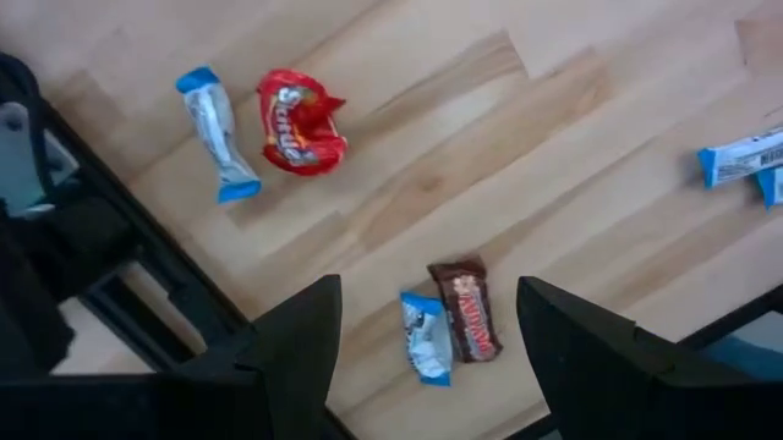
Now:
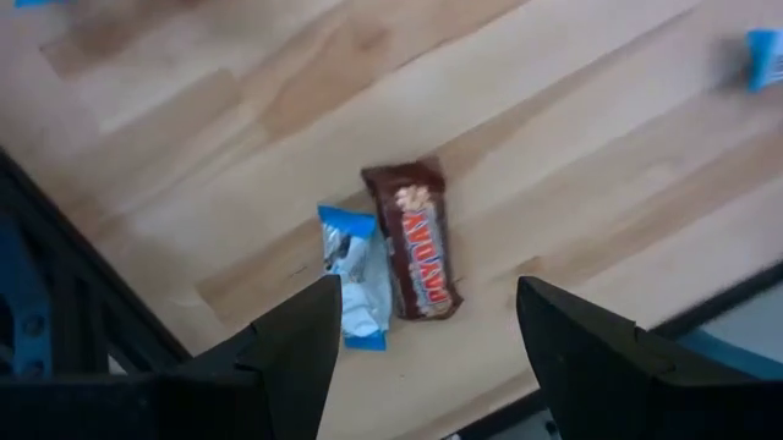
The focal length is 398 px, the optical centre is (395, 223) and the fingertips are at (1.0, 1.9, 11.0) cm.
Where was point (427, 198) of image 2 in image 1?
[474, 284]
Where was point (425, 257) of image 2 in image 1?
[475, 323]
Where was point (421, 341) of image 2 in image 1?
[475, 377]
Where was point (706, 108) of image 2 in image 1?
[675, 201]
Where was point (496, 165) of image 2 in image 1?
[521, 254]
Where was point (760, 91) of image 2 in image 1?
[713, 188]
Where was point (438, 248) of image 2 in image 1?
[484, 316]
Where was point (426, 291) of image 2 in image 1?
[477, 345]
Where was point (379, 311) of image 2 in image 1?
[444, 358]
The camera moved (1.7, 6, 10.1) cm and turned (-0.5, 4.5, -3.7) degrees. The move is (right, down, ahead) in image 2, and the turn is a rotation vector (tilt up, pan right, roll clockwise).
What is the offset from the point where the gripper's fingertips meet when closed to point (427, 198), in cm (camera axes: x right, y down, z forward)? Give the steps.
Same point in image 1: (474, 284)
Lens distortion: small
Corrected for the turn = (474, 284) rotated by (0.5, -4.5, 3.7) degrees = (438, 284)
Shift in y = 284 - 198 = 86 px
Pixels from centre = 284 - 223 = 61 px
Depth = (focal length × move down - pixels from centre × move ahead) / shift = (398 × 6 - 61 × 10.1) / 86 = (2388 - 616.1) / 86 = 1771.9 / 86 = 20.6 cm
Right of the camera = (x - centre x) × depth / focal length = (427 - 395) × 20.6 / 398 = 1.7 cm
Down from the camera = (y - centre y) × depth / focal length = (198 - 223) × 20.6 / 398 = -1.3 cm
Offset = (right, down, depth) - fingertips = (1.7, -1.3, 20.6) - (1.0, 1.9, 11.0) = (0.7, -3.2, 9.6) cm
Between the fingers? no
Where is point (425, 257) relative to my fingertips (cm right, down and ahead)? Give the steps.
Same point in image 1: (475, 323)
Lens distortion: small
Corrected for the turn = (475, 323) rotated by (0.5, -4.5, 3.7) degrees = (436, 322)
Shift in y = 322 - 257 = 65 px
Pixels from centre = 322 - 223 = 99 px
Depth = (focal length × move down - pixels from centre × move ahead) / shift = (398 × 6 - 99 × 10.1) / 65 = (2388 - 999.9) / 65 = 1388.1 / 65 = 21.4 cm
Right of the camera = (x - centre x) × depth / focal length = (425 - 395) × 21.4 / 398 = 1.6 cm
Down from the camera = (y - centre y) × depth / focal length = (257 - 223) × 21.4 / 398 = 1.8 cm
Offset = (right, down, depth) - fingertips = (1.6, 1.8, 21.4) - (1.0, 1.9, 11.0) = (0.6, -0.1, 10.4) cm
Between the fingers? no
